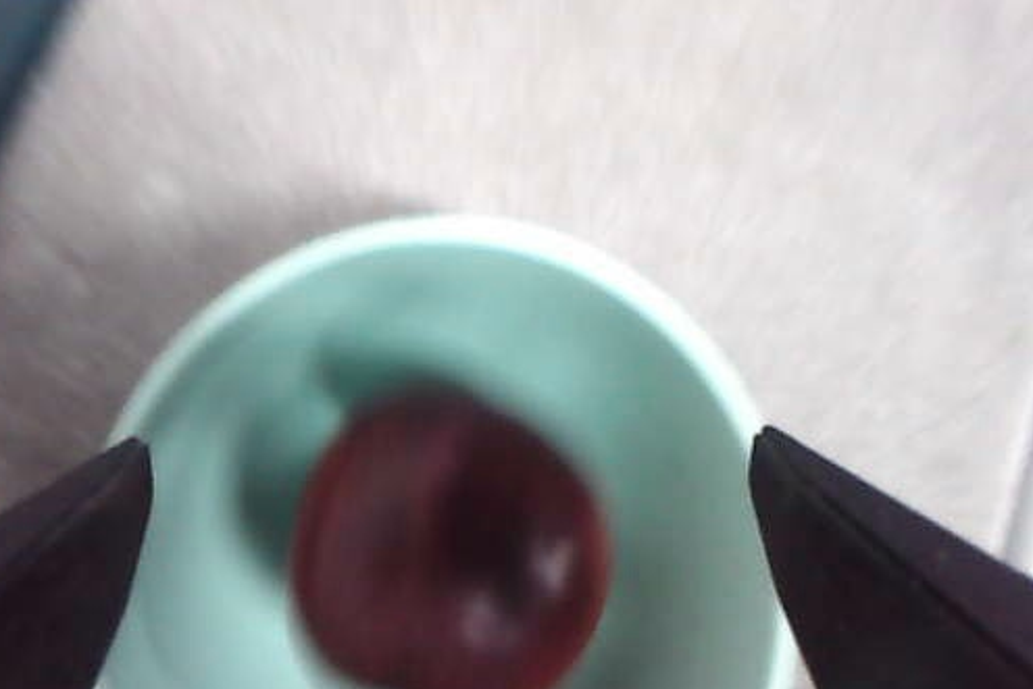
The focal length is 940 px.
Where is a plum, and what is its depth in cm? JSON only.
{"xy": [452, 554], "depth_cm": 15.7}
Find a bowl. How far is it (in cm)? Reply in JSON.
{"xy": [679, 377], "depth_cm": 17.3}
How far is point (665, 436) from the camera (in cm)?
18.0
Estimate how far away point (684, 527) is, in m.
0.179
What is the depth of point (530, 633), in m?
0.159
